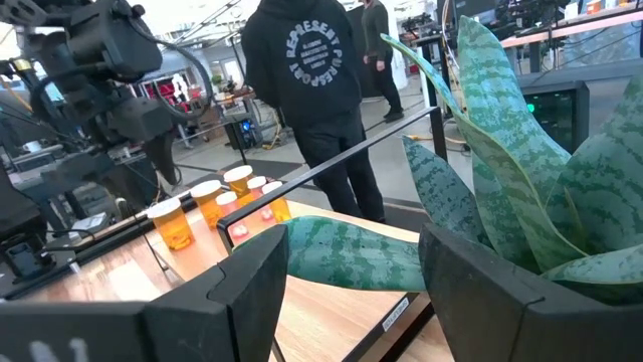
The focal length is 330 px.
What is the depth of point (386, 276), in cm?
12.5
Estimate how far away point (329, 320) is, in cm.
25.9
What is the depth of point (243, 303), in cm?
6.7
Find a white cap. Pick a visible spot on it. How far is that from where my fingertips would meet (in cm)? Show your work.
Where the fingertips would meet: at (358, 238), depth ≈ 10.9 cm
White cap: at (206, 187), depth ≈ 50.7 cm
Forward = object depth - fingertip depth = 50.7 - 10.9 = 39.8 cm
Right of the fingertips ≈ -19.6 cm
Down from the fingertips ≈ -1.1 cm
Straight-line distance = √(forward² + right² + down²) = √(39.8² + (-19.6)² + (-1.1)²) = 44.4 cm
